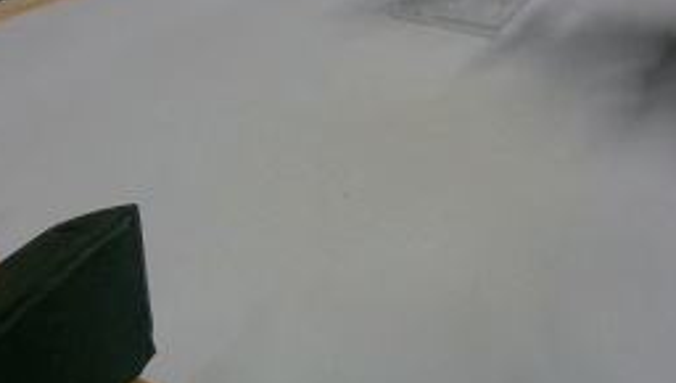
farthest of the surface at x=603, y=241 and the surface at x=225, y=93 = the surface at x=225, y=93
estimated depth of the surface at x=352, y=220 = 24.0 centimeters
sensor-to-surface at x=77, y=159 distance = 28.3 centimeters
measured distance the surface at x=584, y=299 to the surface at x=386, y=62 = 20.6 centimeters
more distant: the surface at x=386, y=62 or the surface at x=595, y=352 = the surface at x=386, y=62
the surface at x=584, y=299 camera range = 20.0 centimeters
